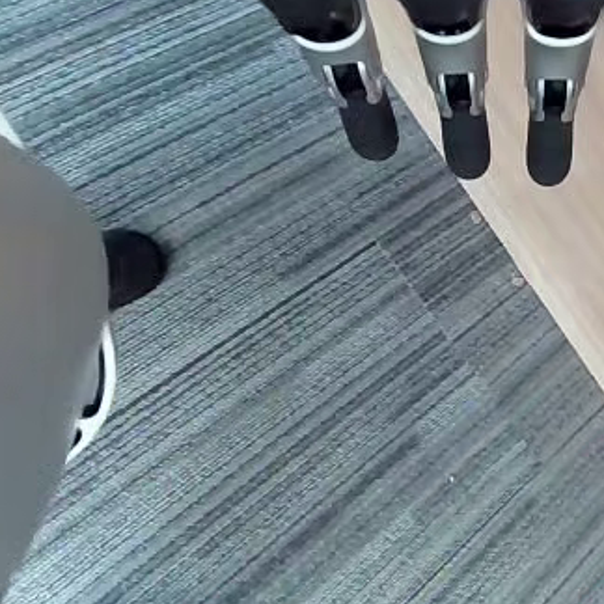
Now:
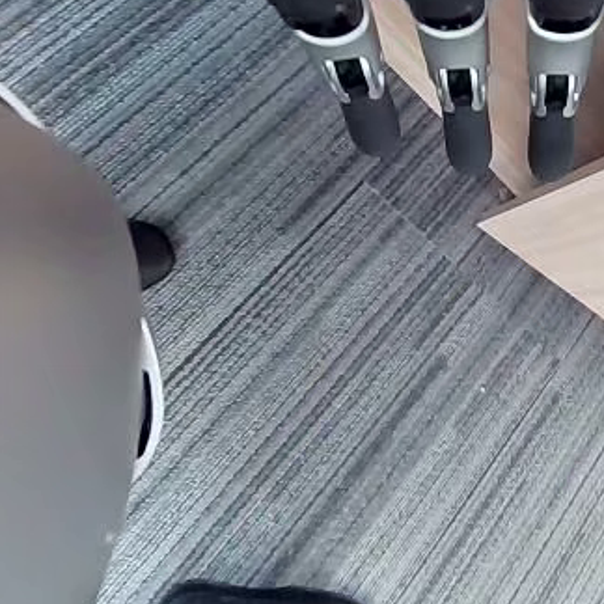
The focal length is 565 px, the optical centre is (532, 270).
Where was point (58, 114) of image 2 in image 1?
[99, 129]
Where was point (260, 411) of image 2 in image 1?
[213, 457]
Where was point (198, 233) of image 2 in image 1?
[199, 265]
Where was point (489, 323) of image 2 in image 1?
[474, 408]
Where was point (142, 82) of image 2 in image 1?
[187, 114]
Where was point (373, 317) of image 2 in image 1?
[354, 380]
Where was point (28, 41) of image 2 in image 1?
[91, 58]
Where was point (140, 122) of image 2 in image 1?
[174, 149]
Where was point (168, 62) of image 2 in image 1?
[217, 99]
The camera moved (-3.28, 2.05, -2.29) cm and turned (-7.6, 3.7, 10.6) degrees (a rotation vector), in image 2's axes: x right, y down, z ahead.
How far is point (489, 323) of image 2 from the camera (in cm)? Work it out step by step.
In image 1: (474, 408)
Lens distortion: small
Corrected for the turn = (474, 408) rotated by (7.6, -3.7, -10.6) degrees = (458, 343)
Disparity in x = 458 - 489 = -31 px
Pixels from centre = 458 - 532 = -74 px
Depth = (focal length * move right - pixels from centre * move ahead) / disparity = (565 * (-3.28) - (-74) * (-2.29)) / (-31) = (-1853.2 - 169.46) / (-31) = -2022.66 / (-31) = 65.2 cm
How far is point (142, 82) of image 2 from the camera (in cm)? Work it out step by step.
In image 1: (187, 114)
Lens distortion: small
Corrected for the turn = (187, 114) rotated by (7.6, -3.7, -10.6) degrees = (87, 98)
Disparity in x = 87 - 142 = -55 px
Pixels from centre = 87 - 532 = -445 px
Depth = (focal length * move right - pixels from centre * move ahead) / disparity = (565 * (-3.28) - (-445) * (-2.29)) / (-55) = (-1853.2 - 1019.05) / (-55) = -2872.25 / (-55) = 52.2 cm
